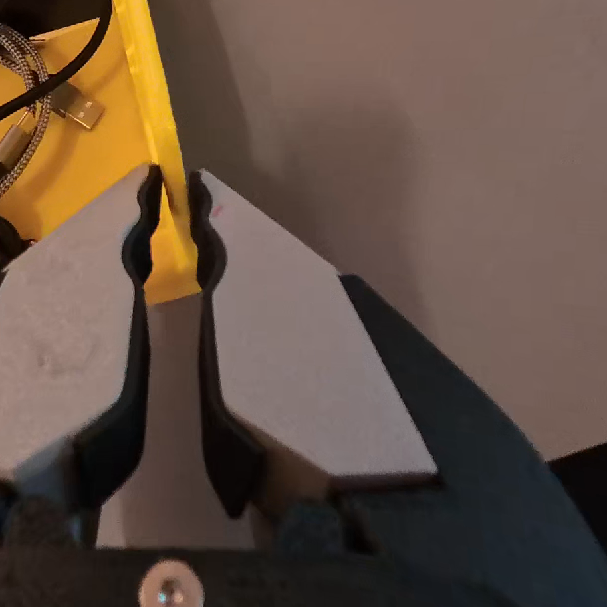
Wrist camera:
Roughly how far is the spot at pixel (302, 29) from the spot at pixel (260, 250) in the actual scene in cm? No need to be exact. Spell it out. Eighteen centimetres.
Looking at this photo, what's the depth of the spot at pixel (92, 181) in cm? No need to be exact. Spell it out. Twenty centimetres.
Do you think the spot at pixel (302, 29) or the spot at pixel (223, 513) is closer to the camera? The spot at pixel (223, 513).
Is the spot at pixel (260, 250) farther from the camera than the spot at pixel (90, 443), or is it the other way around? The spot at pixel (260, 250).
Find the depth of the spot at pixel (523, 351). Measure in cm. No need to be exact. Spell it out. Twenty-one centimetres.
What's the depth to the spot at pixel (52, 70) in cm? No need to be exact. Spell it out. Twenty-one centimetres.
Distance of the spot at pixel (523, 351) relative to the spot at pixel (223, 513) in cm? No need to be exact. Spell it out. Twelve centimetres.
